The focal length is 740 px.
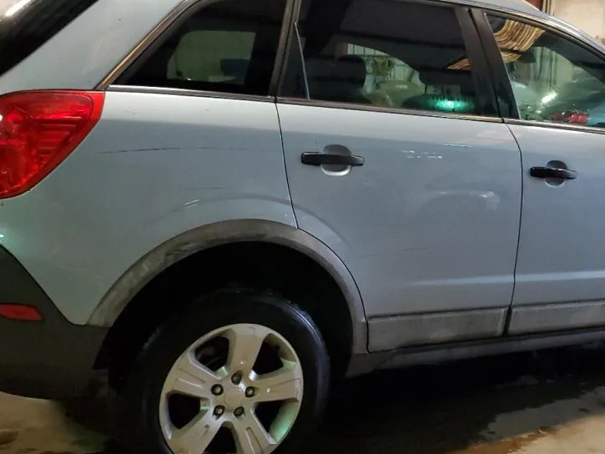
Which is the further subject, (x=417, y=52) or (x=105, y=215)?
(x=417, y=52)

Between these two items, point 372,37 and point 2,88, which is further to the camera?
point 372,37

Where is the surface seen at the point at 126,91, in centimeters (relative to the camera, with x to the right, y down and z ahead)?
(-48, -38, 208)

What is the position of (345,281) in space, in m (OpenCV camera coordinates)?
(0.14, 0.17, 2.36)

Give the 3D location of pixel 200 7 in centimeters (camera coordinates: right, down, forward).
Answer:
(-30, -66, 224)

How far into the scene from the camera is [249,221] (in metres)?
2.17

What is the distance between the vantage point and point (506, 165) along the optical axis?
2.57 meters

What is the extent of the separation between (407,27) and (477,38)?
0.94 ft

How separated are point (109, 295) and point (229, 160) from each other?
50 centimetres

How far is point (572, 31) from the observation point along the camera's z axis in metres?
2.89

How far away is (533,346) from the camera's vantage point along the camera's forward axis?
2.85 meters

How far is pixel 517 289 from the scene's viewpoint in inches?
106

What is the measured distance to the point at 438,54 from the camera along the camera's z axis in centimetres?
262

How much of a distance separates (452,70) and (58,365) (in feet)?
5.31

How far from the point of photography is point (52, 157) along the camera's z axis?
1.98 meters

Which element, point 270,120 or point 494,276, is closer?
point 270,120

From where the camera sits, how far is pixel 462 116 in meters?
2.56

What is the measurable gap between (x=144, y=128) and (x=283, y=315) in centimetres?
69

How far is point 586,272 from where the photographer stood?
2.81 meters

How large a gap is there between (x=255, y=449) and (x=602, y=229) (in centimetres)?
155

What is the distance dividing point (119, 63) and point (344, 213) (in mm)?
792
